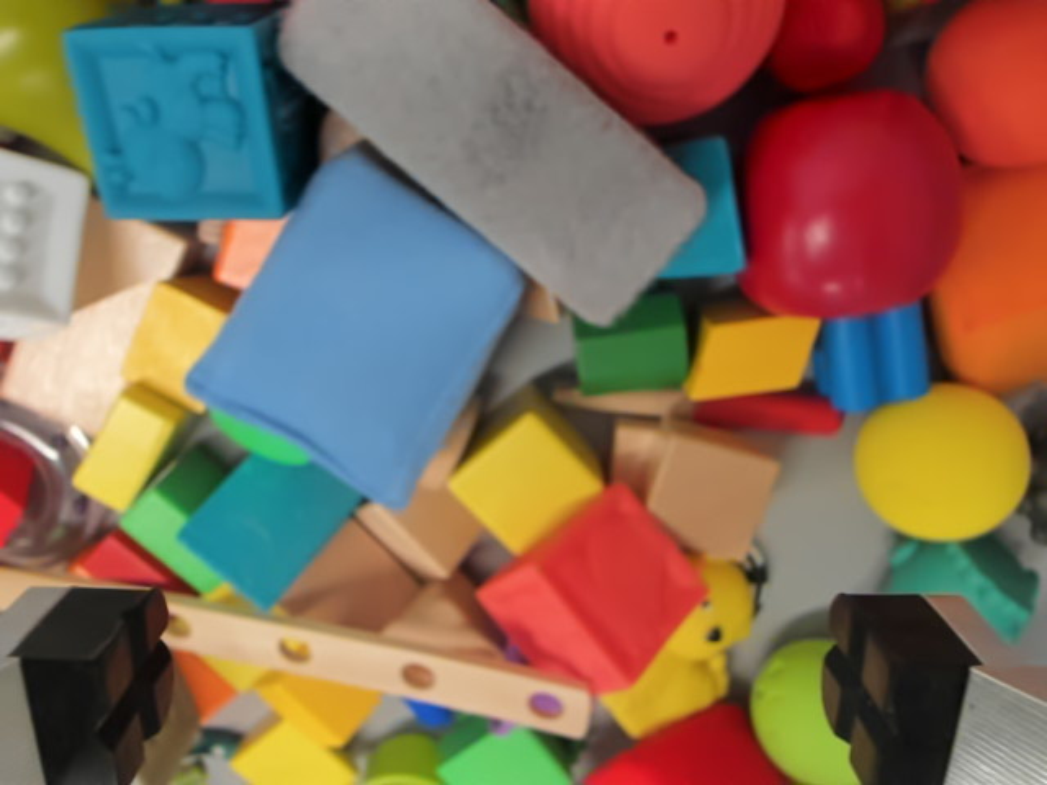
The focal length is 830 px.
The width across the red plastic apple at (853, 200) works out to 68 millimeters.
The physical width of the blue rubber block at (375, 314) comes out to 77 millimeters.
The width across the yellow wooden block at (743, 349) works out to 41 millimeters.
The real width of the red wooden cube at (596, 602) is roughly 74 millimeters.
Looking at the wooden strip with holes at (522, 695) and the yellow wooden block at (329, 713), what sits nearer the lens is the wooden strip with holes.
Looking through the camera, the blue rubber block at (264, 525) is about 320 millimeters away.
